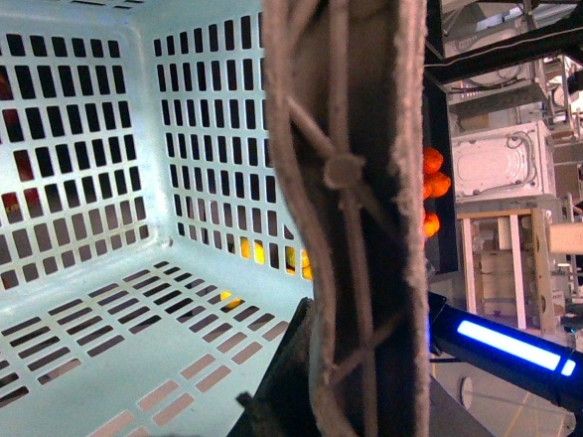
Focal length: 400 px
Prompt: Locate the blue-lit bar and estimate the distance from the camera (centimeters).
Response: <510, 344>, 40 centimeters

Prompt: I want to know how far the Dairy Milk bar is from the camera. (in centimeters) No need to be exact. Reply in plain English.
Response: No Dairy Milk bar in view, so I can't say.

